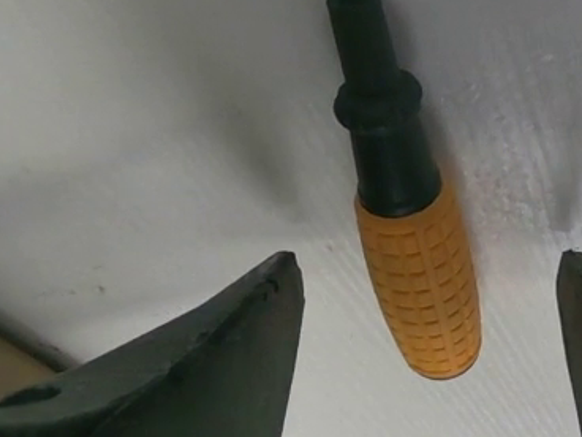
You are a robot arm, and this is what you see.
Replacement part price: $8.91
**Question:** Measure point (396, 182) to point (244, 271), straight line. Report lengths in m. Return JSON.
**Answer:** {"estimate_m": 0.066}

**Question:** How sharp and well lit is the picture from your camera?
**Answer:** It is somewhat soft and dimly lit, with faint shadows.

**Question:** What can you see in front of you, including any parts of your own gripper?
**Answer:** An orange and black tool handle, dark gripper fingers, a pale surface

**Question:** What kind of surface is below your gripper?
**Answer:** A flat whitish-grey surface with scuffs

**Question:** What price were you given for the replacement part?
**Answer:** $8.91

